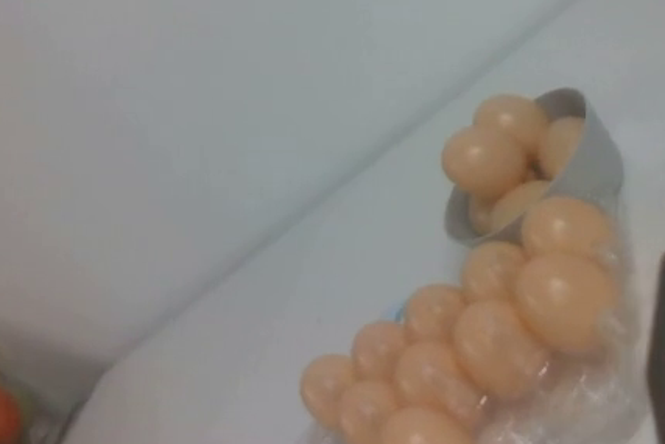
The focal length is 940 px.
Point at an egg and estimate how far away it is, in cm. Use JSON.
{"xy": [485, 162], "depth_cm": 53.4}
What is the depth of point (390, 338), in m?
0.52
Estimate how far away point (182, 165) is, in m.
0.93
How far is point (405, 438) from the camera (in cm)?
45.3
